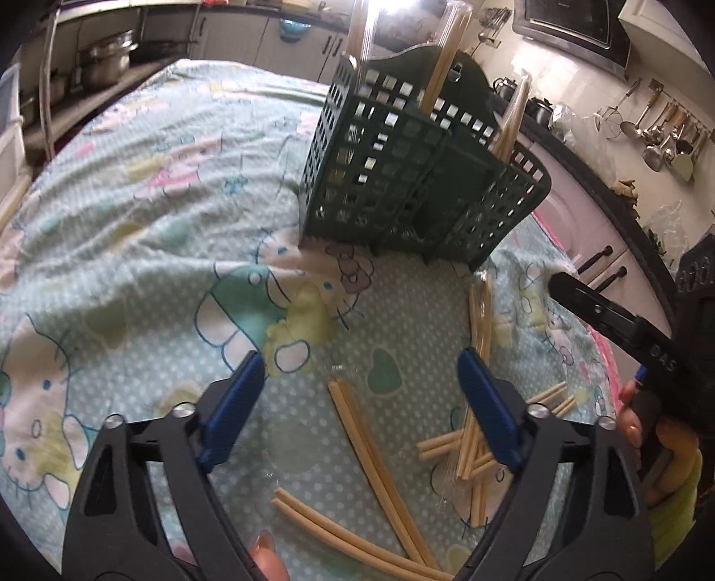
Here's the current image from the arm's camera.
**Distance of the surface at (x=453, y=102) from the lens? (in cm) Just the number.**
18.0

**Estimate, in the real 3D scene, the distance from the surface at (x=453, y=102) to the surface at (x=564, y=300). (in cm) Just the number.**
17.2

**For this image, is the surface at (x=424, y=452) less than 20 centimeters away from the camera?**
yes

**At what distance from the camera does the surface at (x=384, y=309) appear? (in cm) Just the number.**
17.8

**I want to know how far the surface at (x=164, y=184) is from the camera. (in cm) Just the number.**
16.2

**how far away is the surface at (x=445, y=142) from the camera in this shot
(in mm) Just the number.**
137

